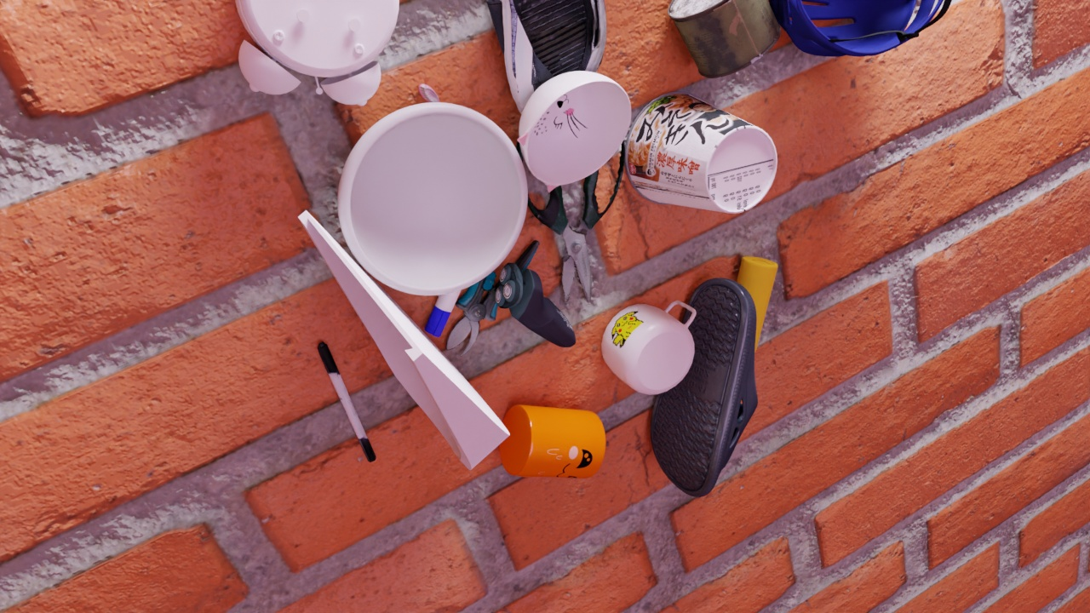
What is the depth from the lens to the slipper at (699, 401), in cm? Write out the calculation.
Edges: (746, 289), (676, 485)
Real size across the line of sight ≈ 25.4 cm
Apparent size = √((746 - 676)² + (485 - 289)²) = 208 px
Focal length ≈ 780 px
Depth = focal length · real size / apparent size = 780 · 25.4 / 208 = 95.2 cm
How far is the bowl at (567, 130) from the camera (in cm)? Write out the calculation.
Edges: (572, 71), (572, 183)
Real size across the line of sight ≈ 10.7 cm
Apparent size = 183 - 71 = 112 px
Depth = focal length · real size / apparent size = 780 · 10.7 / 112 = 74.5 cm
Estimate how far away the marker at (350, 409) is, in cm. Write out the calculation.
Edges: (319, 341), (372, 462)
Real size across the line of sight ≈ 13.4 cm
Apparent size = √((372 - 319)² + (462 - 341)²) = 132 px
Depth = focal length · real size / apparent size = 780 · 13.4 / 132 = 79.2 cm
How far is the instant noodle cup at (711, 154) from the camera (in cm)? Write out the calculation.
Edges: (625, 153), (777, 153)
Real size across the line of sight ≈ 15.7 cm
Apparent size = 777 - 625 = 152 px
Depth = focal length · real size / apparent size = 780 · 15.7 / 152 = 80.6 cm
